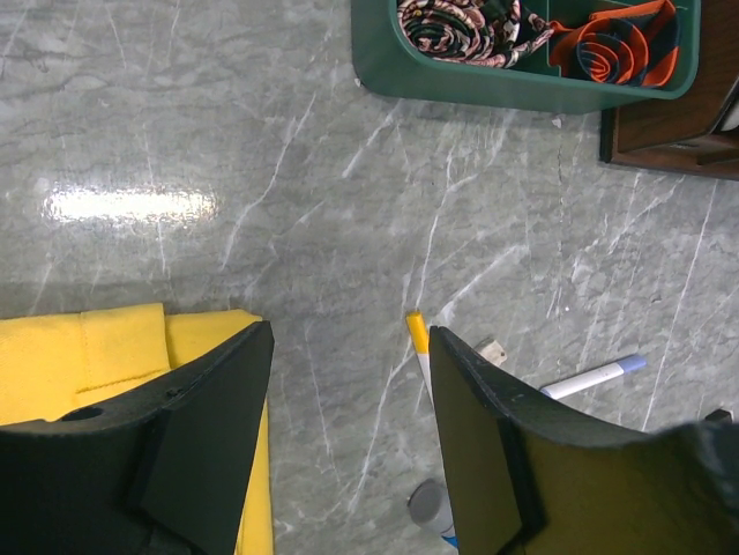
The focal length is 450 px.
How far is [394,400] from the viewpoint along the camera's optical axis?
0.34 m

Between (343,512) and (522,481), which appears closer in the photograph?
(522,481)

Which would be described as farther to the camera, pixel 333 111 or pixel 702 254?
pixel 702 254

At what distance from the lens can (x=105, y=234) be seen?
0.27 metres

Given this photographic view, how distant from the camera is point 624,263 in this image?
0.42 metres

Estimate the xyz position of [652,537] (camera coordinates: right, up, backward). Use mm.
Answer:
(24, -22, -38)

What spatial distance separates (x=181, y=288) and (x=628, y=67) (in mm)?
360

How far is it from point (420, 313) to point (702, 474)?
0.31 metres

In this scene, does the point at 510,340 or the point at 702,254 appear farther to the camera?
the point at 702,254

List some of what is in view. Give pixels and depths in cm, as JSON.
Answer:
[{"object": "yellow-tipped pen", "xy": [415, 331], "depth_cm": 33.9}, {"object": "blue-capped pen", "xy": [594, 376], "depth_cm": 40.6}, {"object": "grey-ended marker", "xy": [431, 507], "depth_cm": 33.5}]

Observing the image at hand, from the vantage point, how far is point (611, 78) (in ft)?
1.12

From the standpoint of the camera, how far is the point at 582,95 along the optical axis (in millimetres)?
304

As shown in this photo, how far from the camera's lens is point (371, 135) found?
0.32 m

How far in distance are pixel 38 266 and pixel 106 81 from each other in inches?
4.47

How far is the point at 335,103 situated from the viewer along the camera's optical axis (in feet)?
1.01

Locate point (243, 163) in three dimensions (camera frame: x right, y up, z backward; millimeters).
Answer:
(-81, 75, -291)

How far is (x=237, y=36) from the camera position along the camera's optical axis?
28.4cm

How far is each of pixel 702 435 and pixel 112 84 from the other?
1.028 feet
